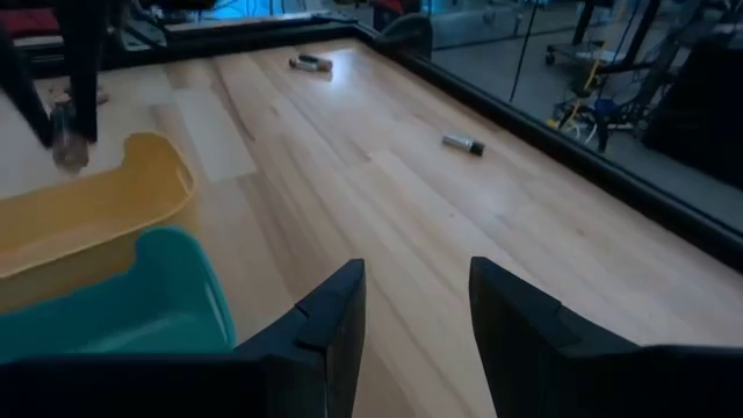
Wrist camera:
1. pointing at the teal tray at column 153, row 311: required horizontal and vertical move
left: 5.1 in, then down: 2.6 in
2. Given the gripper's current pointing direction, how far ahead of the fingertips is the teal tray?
3.0 in
